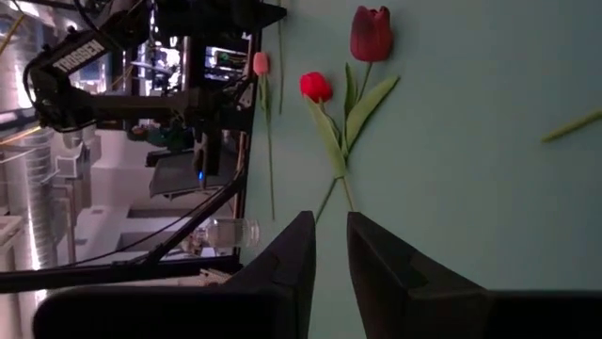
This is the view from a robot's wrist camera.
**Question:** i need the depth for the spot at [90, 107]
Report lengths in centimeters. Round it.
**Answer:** 56 cm

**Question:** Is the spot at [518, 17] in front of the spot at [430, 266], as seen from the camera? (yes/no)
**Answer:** no

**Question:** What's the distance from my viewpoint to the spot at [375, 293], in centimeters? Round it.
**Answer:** 7 cm

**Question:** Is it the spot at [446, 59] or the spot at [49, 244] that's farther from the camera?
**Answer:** the spot at [49, 244]

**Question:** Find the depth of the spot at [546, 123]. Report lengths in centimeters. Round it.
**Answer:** 15 cm

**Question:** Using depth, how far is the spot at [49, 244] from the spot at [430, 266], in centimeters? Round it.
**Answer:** 574 cm

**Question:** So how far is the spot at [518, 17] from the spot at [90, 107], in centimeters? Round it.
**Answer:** 65 cm

